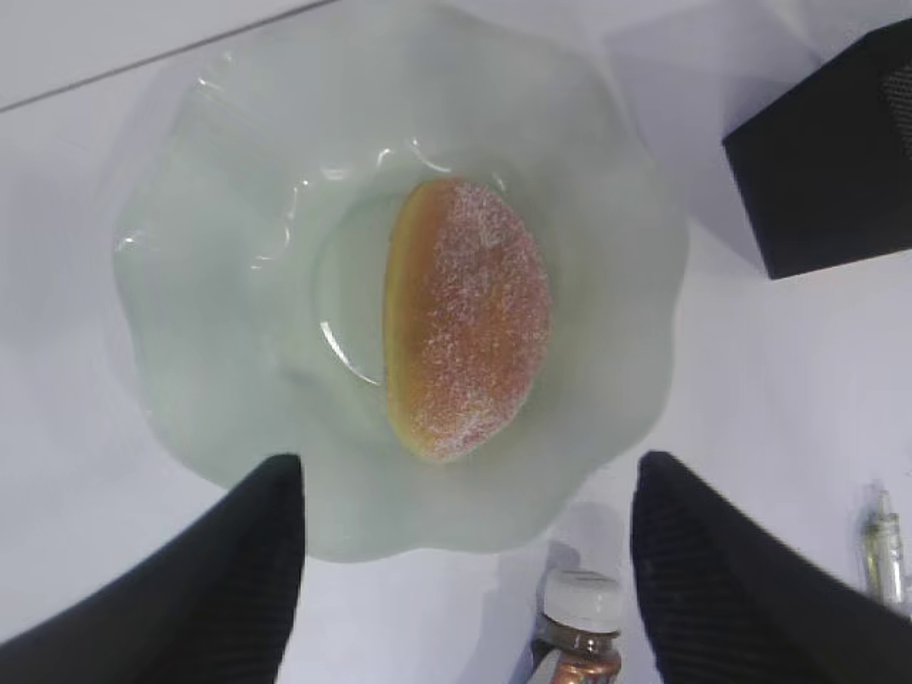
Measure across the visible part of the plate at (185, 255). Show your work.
Actual span ≈ 23.0 cm
Edge pixels: (120, 296), (686, 258)
Apparent span = √((686 - 120)² + (296 - 258)²) = 567 px
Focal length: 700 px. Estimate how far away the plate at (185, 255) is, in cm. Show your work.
Distance = focal length × actual span / apparent span = 700 × 23.0 / 567 = 28.4 cm
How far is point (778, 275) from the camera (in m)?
0.325
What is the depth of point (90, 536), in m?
0.307
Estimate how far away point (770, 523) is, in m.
0.324
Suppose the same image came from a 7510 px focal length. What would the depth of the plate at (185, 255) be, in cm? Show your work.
Distance = focal length × actual span / apparent span = 7510 × 23.0 / 567 = 304.6 cm
